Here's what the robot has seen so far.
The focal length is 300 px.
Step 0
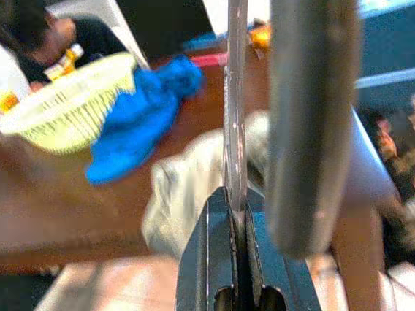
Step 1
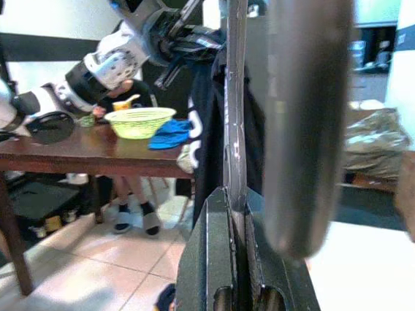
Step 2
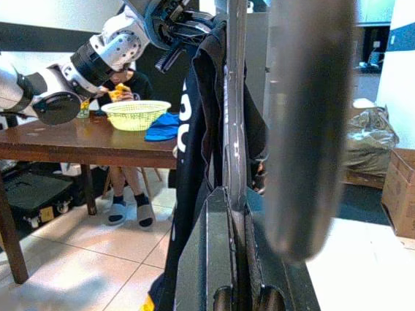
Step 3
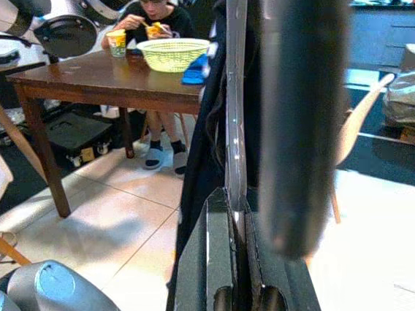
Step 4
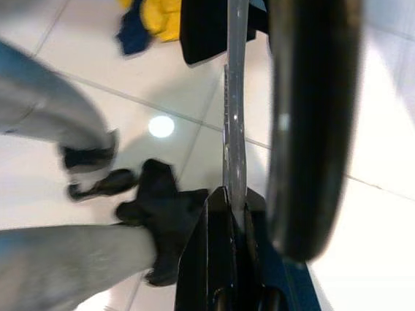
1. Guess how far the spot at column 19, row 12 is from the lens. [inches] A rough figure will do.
Close to 35in.
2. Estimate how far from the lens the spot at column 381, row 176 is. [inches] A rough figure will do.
33in, roughly.
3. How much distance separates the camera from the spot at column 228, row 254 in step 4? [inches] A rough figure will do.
Around 3in.
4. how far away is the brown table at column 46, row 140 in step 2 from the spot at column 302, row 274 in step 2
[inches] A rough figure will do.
Looks like 42in.
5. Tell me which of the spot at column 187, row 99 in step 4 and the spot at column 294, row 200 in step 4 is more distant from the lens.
The spot at column 187, row 99 in step 4, it's more distant.
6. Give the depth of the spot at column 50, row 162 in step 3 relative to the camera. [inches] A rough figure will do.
Roughly 46in from the viewpoint.
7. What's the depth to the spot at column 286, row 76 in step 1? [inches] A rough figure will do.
Its depth is about 2in.
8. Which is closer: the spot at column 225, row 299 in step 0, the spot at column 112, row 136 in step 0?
Closer: the spot at column 225, row 299 in step 0
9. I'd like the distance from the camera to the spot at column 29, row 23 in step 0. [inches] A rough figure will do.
Its depth is about 35in.
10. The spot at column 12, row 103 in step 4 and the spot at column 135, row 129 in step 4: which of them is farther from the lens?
I think the spot at column 135, row 129 in step 4.
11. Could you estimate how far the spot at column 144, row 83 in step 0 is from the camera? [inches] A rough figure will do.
Approximately 20in.
